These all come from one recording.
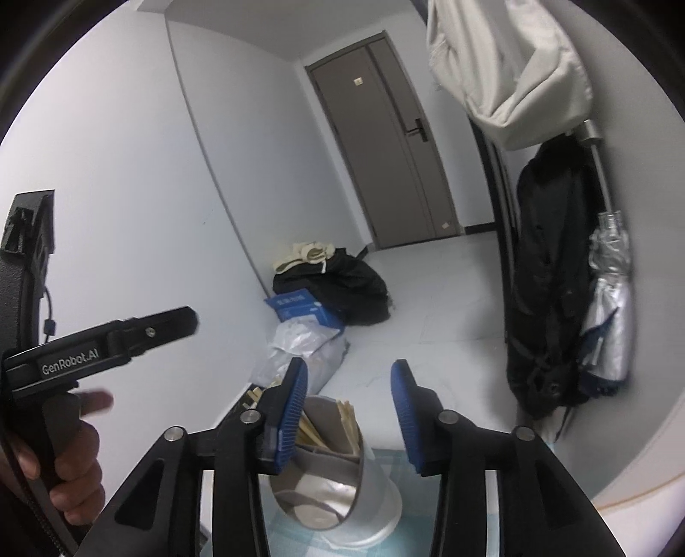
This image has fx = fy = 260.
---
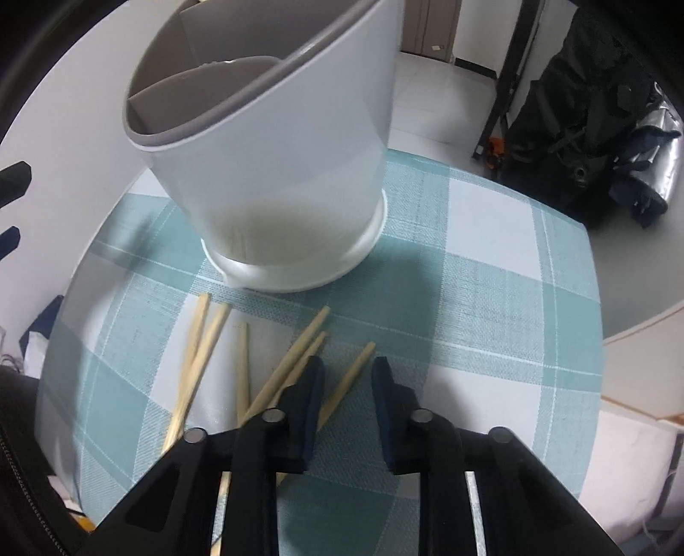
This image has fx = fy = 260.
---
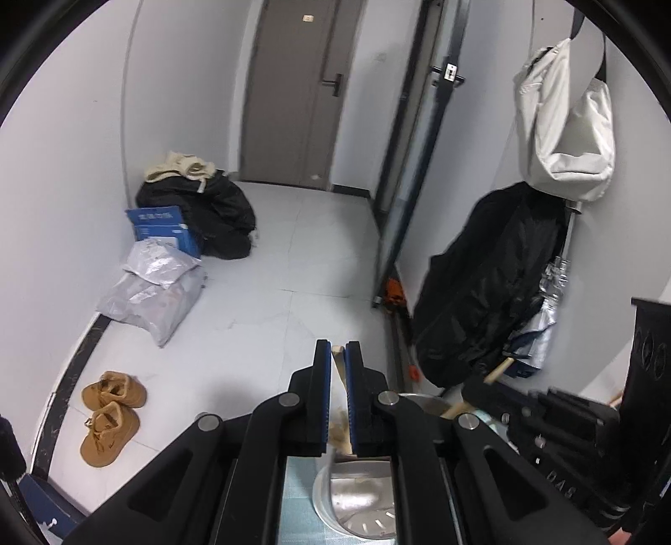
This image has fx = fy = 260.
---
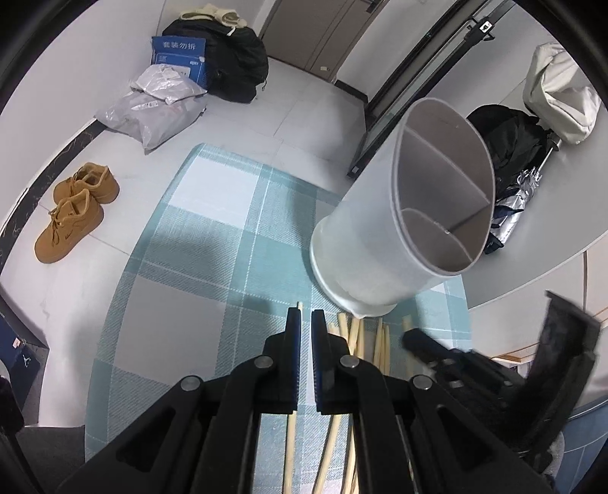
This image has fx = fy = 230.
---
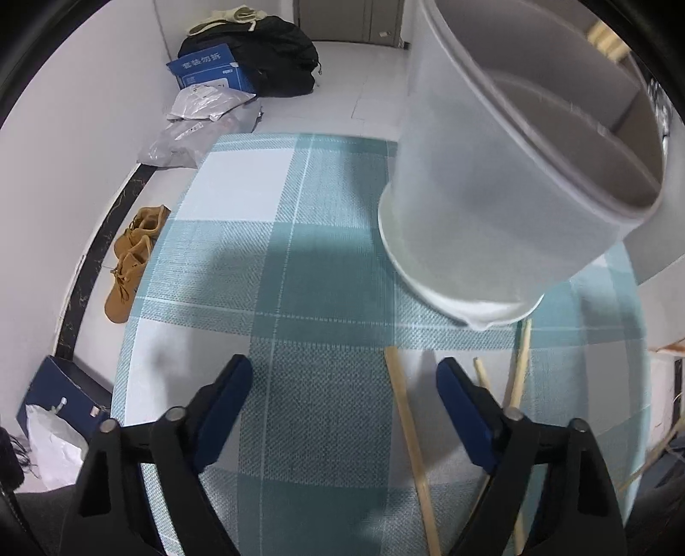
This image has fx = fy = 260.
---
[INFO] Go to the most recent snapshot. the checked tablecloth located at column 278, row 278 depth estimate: 14.3 centimetres
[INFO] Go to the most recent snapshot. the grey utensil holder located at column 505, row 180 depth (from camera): 5.7 centimetres
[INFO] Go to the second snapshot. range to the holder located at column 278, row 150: 6.1 centimetres
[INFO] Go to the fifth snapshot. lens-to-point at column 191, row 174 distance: 74.7 centimetres
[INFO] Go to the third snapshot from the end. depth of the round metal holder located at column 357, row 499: 22.2 centimetres
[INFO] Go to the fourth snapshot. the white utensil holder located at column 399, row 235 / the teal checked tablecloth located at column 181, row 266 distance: 15.9 centimetres
